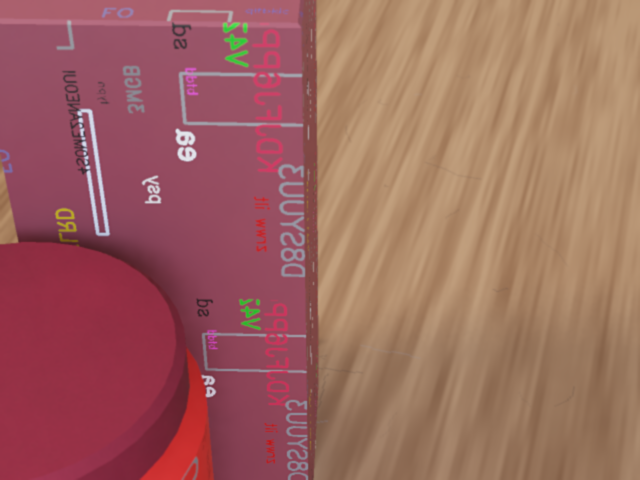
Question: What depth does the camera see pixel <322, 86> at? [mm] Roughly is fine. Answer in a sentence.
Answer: I'd say 590 mm.

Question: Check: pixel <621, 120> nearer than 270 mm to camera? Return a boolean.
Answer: False

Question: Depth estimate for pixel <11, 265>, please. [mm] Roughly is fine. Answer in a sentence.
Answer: Its depth is about 277 mm.

